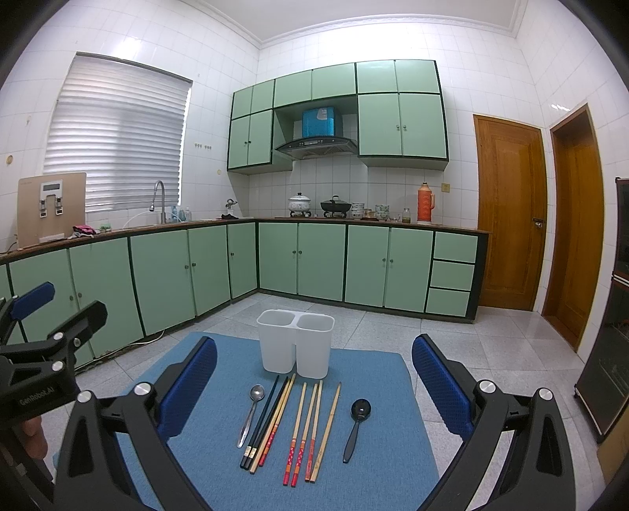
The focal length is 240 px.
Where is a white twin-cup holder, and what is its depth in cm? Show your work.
Position in the image: (291, 336)
Endpoints: (259, 338), (330, 348)
Size in the image = √((330 − 259)² + (348 − 338)²) = 72 px
Physical size ≈ 14.0 cm
Distance = focal length × physical size ÷ size in the image = 240 × 14.0 ÷ 72 = 46.7 cm
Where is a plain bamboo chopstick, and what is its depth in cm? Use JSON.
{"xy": [322, 449], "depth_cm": 28.4}
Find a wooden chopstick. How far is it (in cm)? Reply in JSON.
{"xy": [291, 453], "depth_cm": 27.6}
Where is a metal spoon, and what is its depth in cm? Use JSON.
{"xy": [256, 392], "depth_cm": 40.7}
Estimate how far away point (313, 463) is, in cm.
26.2
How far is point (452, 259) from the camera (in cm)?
169.6
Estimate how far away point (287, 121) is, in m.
2.426
